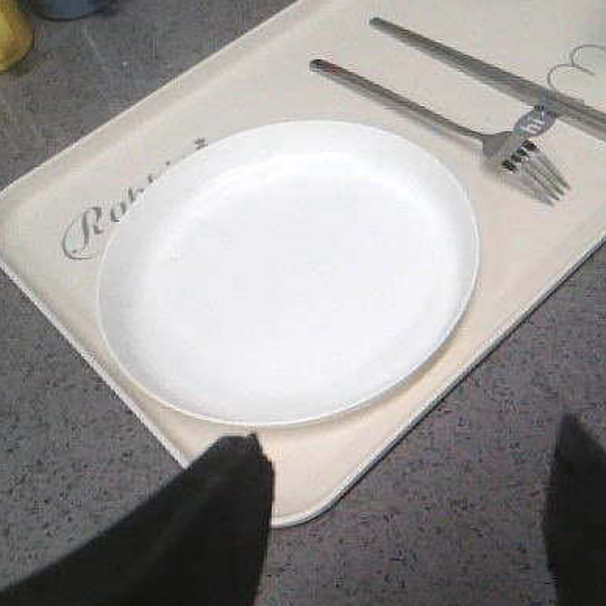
**Question:** With an aperture of 8.4 cm, is the gripper too narrow for the plate at (291, 270)? Yes or no?
**Answer:** Yes.

**Question:** quick one: does the fork at (509, 150) move right or left to get to the plate at (291, 270)?
**Answer:** Left.

**Question:** How do I get the plate at (291, 270) to the location of the thin silver utensil handle at (589, 119)? Answer in camera directions: left/right, up/down, forward/back. Round it.
**Answer:** Right 16 cm, up 9 cm and forward 4 cm.

**Question:** vertically in the picture, does the fork at (509, 150) go down or up to reach the plate at (291, 270)?
**Answer:** Down.

